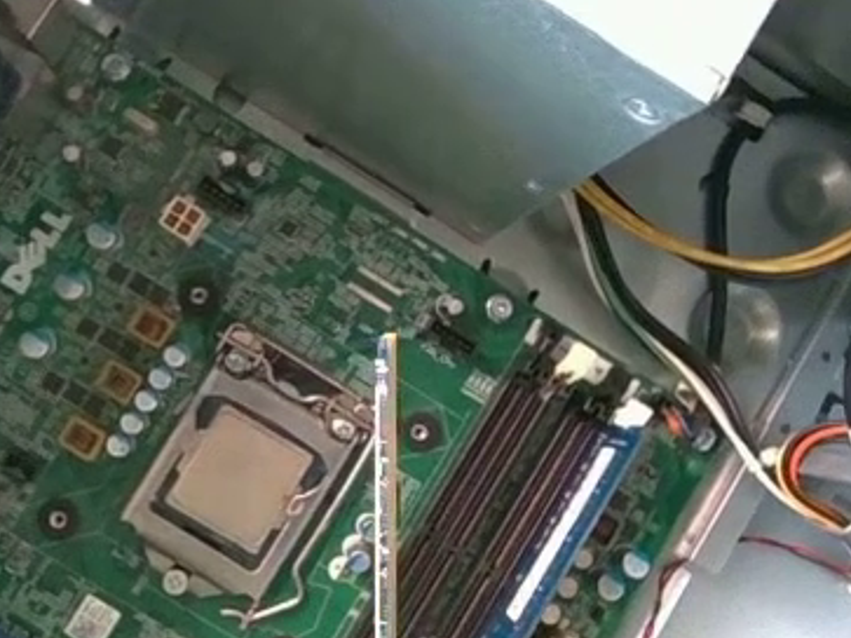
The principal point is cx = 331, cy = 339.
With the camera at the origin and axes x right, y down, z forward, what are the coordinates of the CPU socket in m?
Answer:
[-0.022, 0.036, 0.263]
